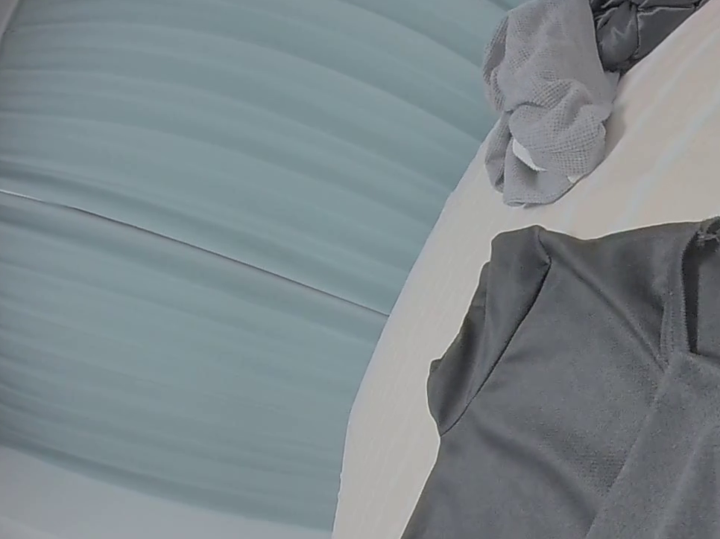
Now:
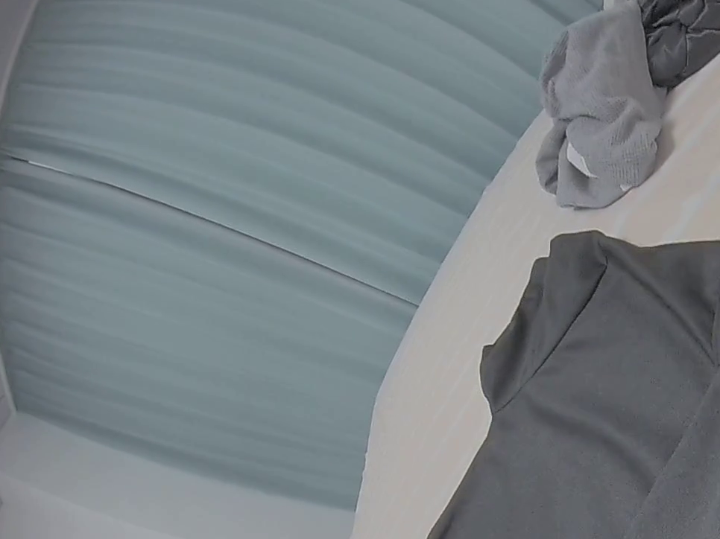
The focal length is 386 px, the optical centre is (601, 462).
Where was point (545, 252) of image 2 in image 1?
[489, 255]
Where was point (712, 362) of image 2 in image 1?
[662, 371]
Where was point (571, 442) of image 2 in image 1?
[513, 469]
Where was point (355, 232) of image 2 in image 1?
[322, 247]
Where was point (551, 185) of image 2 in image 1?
[500, 184]
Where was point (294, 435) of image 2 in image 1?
[272, 457]
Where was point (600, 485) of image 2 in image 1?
[543, 521]
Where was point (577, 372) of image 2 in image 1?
[519, 388]
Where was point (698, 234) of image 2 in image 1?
[647, 221]
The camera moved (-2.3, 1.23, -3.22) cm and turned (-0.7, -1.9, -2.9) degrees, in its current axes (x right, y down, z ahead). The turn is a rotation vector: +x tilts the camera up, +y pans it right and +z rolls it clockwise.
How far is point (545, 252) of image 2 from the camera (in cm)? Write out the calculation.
Match in image 1: (489, 255)
Lens distortion: too large to triangulate
Estimated depth ≈ 40.8 cm
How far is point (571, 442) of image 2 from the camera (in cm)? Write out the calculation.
Match in image 1: (513, 469)
Lens distortion: small
With the camera's turn undone = (513, 469) rotated by (0.7, 1.9, 2.9) degrees = (526, 460)
Shift in x = 526 - 571 = -45 px
Pixels from centre = 526 - 601 = -75 px
Depth = (focal length · move right - pixels from centre · move ahead) / shift = (386 · (-2.3) - (-75) · (-3.22)) / (-45) = (-887.8 - 241.5) / (-45) = -1129.3 / (-45) = 25.1 cm
